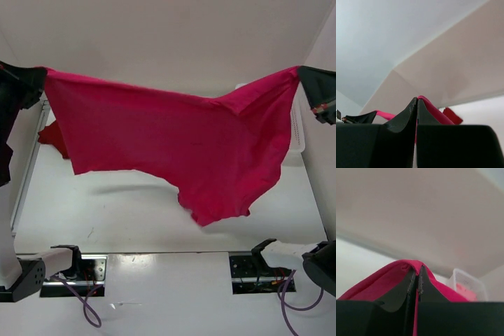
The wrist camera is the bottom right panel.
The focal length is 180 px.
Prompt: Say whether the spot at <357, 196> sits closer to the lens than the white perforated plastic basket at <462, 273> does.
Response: Yes.

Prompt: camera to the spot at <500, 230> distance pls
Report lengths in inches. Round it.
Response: Approx. 31 inches.

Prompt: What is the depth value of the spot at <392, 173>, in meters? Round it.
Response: Approx. 0.56 meters.

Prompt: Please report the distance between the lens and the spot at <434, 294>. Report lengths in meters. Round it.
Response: Approx. 0.09 meters.

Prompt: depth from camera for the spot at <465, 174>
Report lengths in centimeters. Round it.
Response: Approx. 57 centimeters.

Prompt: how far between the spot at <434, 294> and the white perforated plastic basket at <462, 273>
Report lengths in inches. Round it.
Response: Approx. 37 inches.

